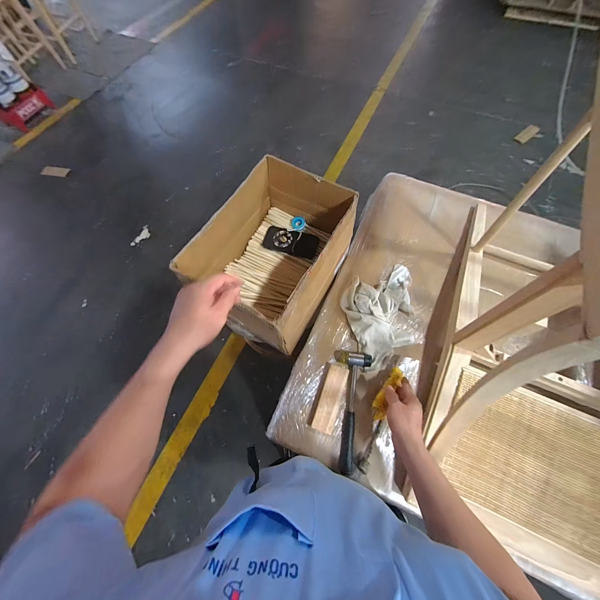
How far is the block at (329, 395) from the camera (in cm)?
66.0
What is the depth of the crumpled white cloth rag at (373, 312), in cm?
73.1
